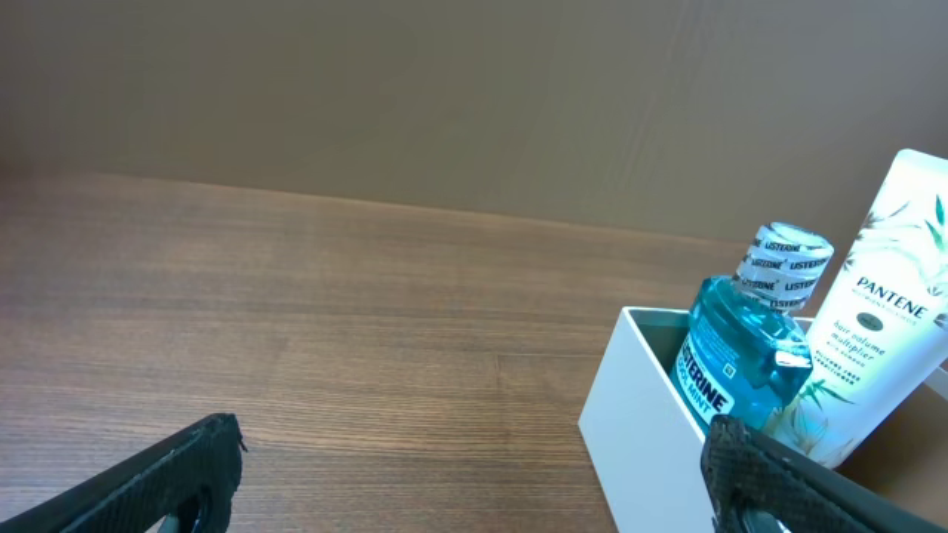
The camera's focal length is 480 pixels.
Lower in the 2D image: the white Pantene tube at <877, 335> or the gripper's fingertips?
the gripper's fingertips
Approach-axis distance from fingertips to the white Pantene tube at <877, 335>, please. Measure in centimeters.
14.2
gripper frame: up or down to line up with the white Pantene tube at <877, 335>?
down
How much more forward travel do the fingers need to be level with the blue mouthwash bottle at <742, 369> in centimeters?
11.3
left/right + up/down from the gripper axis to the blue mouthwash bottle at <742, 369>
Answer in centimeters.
12.9 to the right, 7.1 down
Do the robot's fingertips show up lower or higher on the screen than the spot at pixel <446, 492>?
higher
